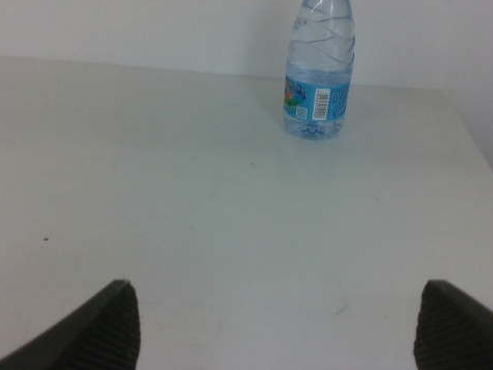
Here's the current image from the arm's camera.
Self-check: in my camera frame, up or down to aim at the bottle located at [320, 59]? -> Up
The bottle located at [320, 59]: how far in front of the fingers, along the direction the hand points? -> Approximately 35.5 cm
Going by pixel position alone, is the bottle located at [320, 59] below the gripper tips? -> No
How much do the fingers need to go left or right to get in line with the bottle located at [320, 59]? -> Right by 5.3 cm
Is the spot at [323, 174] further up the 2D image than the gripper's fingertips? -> Yes
